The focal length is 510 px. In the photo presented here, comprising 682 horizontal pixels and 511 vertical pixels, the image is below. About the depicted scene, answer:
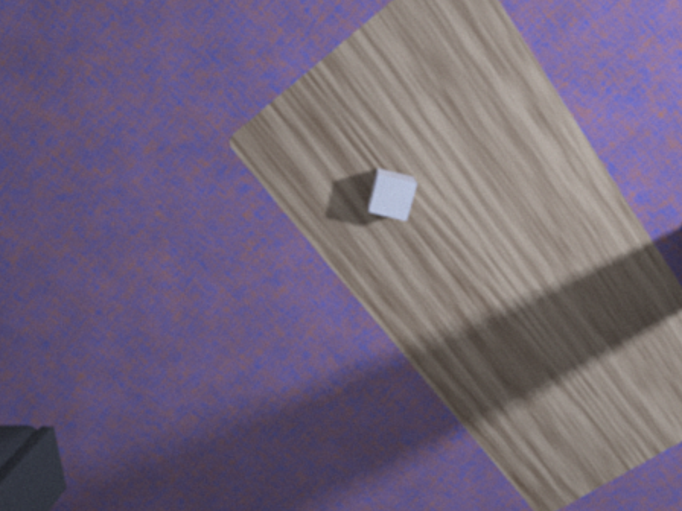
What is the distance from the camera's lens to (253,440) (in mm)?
468

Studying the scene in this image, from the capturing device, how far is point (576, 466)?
18.14 inches

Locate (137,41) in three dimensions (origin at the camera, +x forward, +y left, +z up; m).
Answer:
(0.364, 0.146, 0.154)

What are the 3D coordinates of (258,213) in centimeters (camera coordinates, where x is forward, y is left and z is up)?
(40.0, 6.5, 3.3)

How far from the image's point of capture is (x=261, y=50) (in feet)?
1.188

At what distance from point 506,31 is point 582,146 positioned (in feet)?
0.337

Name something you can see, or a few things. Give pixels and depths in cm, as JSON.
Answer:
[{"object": "block", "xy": [391, 195], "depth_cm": 36.1}]

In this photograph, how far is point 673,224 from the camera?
387 mm

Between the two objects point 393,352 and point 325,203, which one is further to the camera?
point 393,352

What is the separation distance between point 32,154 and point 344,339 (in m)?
0.285

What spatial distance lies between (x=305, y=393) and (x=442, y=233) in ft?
0.609

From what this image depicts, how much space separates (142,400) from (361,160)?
0.289 meters

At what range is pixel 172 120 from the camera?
0.381 m

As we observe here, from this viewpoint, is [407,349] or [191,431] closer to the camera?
[407,349]

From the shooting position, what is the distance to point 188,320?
432mm

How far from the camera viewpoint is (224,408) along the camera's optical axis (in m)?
0.458

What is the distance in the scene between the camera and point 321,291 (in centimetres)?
41.8
